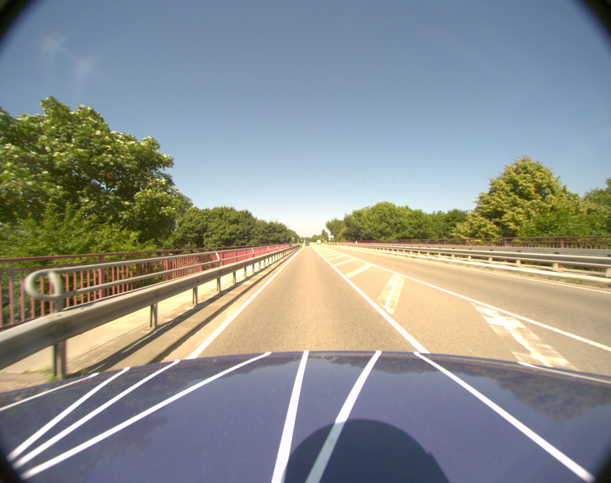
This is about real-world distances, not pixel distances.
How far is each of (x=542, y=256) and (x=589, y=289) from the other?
330cm

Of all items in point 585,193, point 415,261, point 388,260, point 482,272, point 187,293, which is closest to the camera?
point 187,293

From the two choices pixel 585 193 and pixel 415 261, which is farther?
pixel 585 193

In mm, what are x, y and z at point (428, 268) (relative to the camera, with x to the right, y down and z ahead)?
(6436, 1309, 11354)

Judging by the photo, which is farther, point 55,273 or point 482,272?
point 482,272

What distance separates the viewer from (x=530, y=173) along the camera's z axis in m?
13.9

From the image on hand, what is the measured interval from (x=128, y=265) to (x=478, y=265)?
14.0 m

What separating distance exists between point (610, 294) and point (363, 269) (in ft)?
26.3

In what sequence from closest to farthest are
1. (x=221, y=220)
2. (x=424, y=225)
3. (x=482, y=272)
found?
(x=482, y=272) → (x=221, y=220) → (x=424, y=225)

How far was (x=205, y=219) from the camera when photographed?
45.6 meters

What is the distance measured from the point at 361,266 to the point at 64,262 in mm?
12405

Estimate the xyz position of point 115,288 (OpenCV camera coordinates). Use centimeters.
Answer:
(-473, 110, 532)

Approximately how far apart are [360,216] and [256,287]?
5067cm

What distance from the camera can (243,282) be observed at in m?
8.62

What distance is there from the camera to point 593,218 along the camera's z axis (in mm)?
11911

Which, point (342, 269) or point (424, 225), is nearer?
point (342, 269)

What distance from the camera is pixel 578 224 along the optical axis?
1018 centimetres

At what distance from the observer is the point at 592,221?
1057 centimetres

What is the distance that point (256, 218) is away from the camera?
5568cm

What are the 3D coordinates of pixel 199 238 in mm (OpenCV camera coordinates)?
(-25382, -1278, 50928)

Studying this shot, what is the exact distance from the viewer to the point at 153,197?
759 cm

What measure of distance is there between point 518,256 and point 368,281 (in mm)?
6102

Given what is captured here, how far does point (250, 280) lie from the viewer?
913 centimetres
